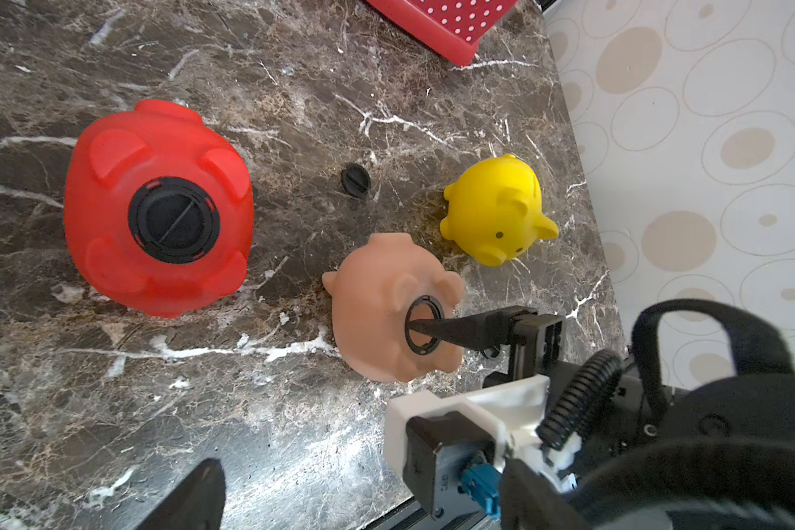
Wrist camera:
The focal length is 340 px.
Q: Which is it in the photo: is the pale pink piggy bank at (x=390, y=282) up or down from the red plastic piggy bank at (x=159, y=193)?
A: Down
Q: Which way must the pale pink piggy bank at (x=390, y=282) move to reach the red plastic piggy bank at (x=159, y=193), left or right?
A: Left
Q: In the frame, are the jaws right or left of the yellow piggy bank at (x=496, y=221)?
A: Left
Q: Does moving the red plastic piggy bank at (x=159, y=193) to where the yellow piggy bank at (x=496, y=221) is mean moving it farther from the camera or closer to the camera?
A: Farther
